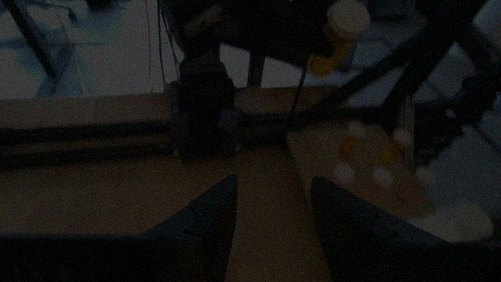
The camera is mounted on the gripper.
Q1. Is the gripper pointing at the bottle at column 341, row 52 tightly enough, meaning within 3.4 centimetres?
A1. No

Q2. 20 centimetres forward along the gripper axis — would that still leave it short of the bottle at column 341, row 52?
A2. No

